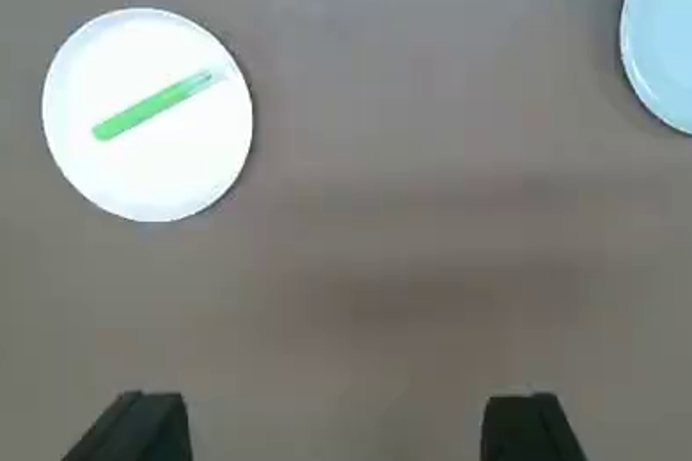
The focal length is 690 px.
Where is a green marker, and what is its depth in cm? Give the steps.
Location: (180, 91)
Endpoints: (96, 136), (213, 73)
Size in pixels = √((213 − 96)² + (136 − 73)²) = 133 px
Physical size ≈ 12.0 cm
Depth = focal length × physical size / size in pixels = 690 × 12.0 / 133 = 62.3 cm
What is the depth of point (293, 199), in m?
0.62
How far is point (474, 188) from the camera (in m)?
0.61
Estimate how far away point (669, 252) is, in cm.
61.6
